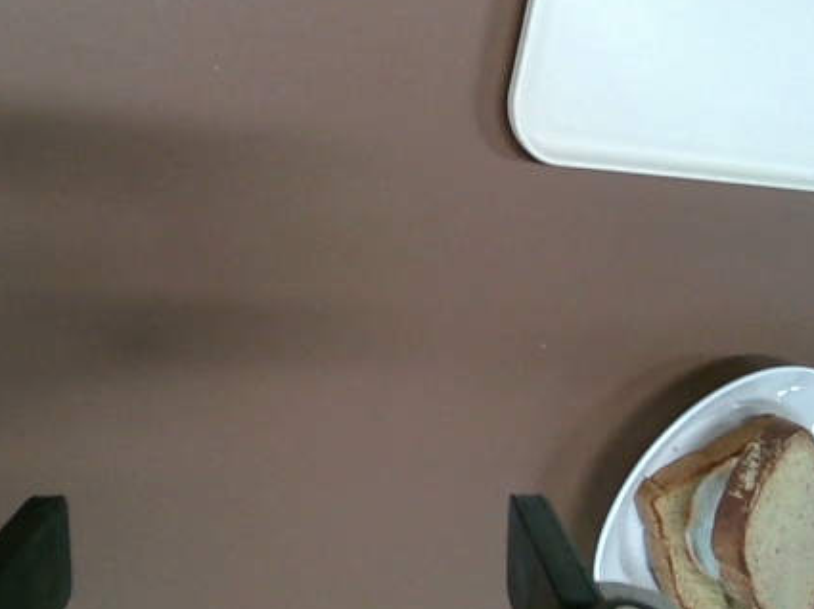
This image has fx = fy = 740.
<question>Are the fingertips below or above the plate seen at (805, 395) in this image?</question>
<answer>In the image, the fingertips are below the plate seen at (805, 395).</answer>
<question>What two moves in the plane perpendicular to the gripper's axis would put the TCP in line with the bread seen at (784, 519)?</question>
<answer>Aligning the claw with the bread seen at (784, 519) in the end effector's frame takes 0.279 meters to the right and 0.136 meters down.</answer>
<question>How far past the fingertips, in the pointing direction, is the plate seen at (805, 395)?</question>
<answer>0.304 meters ahead.</answer>
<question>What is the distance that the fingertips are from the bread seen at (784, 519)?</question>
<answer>The bread seen at (784, 519) is 0.409 meters away.</answer>
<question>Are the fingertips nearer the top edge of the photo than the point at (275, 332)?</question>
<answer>No.</answer>
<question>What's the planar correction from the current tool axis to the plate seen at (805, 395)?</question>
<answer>To line the gripper up with the plate seen at (805, 395) in its own frame, it should move 0.310 meters to the right and 0.071 meters down.</answer>
